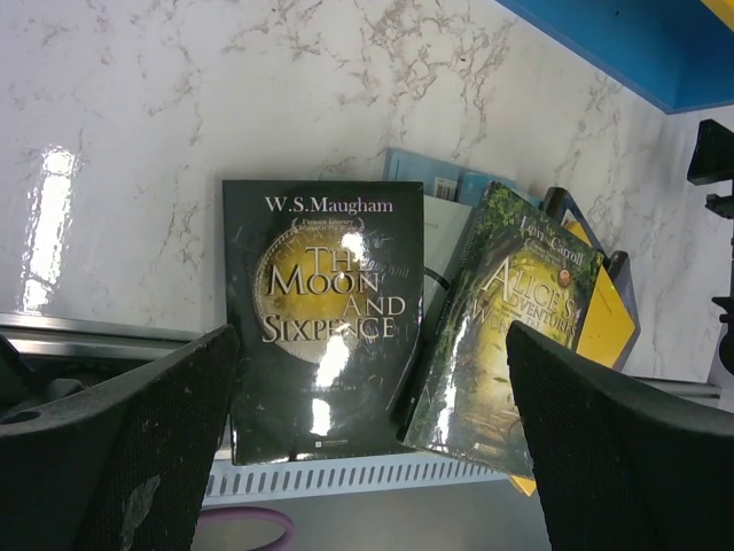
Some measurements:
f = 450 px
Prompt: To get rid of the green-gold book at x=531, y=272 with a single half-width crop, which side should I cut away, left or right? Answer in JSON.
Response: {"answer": "right"}

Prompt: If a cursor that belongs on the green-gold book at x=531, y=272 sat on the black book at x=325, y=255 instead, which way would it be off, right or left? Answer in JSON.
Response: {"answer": "left"}

